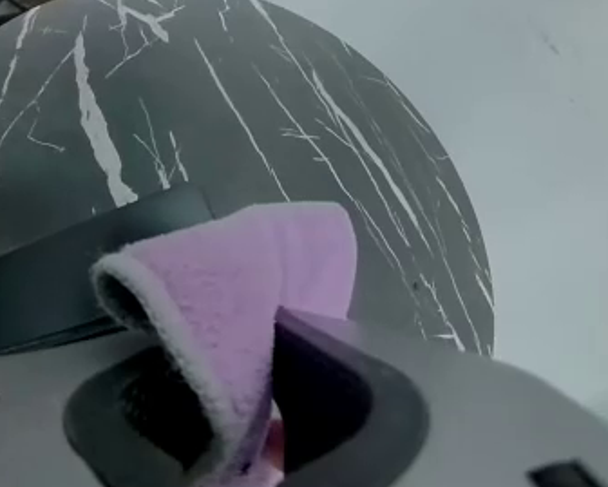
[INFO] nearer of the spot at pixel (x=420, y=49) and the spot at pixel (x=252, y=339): the spot at pixel (x=252, y=339)
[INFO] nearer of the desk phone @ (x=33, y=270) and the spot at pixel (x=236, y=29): the desk phone @ (x=33, y=270)
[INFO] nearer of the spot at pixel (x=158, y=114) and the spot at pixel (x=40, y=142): the spot at pixel (x=40, y=142)
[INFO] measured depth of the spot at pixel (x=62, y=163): 6.1 inches
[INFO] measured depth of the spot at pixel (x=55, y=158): 6.0 inches
